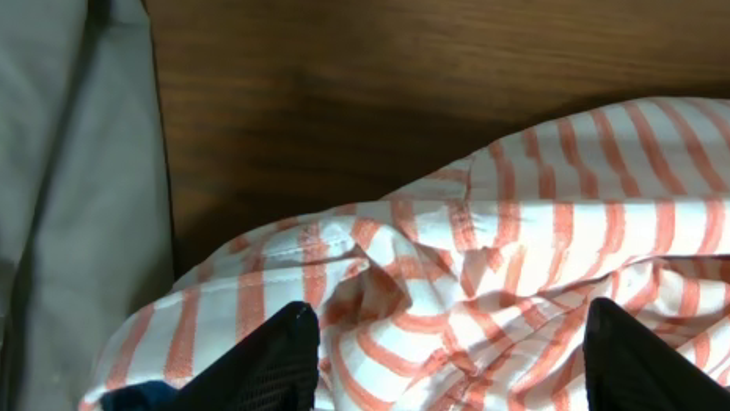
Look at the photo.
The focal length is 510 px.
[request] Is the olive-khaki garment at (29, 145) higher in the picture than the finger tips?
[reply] yes
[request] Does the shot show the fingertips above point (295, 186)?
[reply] no
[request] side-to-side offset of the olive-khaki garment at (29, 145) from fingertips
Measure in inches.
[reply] 6.4 to the left
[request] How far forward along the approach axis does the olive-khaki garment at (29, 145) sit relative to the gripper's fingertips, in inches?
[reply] 4.2
